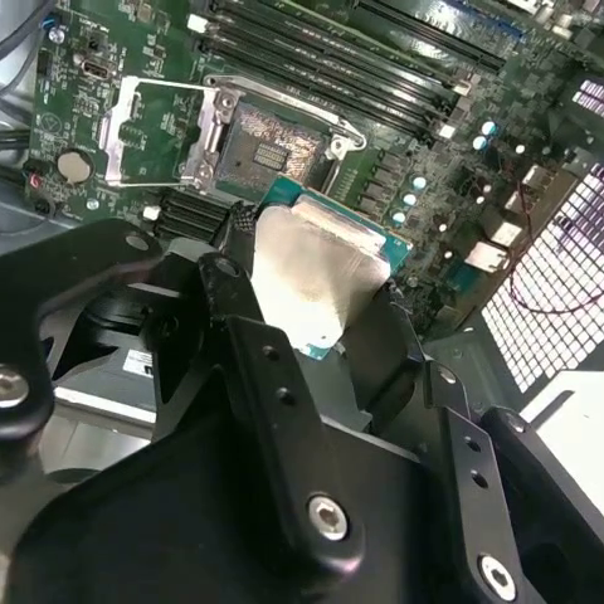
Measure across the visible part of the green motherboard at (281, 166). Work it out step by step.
Actual size ~ 32.3 cm
Opposite edges: (30, 166), (558, 166)
Size in pixels = 558 - 30 = 528 px
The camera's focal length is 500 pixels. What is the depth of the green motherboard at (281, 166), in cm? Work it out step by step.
Depth = focal length * actual size / size in pixels = 500 * 32.3 / 528 = 30.6 cm
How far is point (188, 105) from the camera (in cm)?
29.4
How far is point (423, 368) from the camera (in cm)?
12.0
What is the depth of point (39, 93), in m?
0.29
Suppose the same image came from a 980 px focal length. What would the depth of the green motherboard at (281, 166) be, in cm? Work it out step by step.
Depth = focal length * actual size / size in pixels = 980 * 32.3 / 528 = 60.0 cm
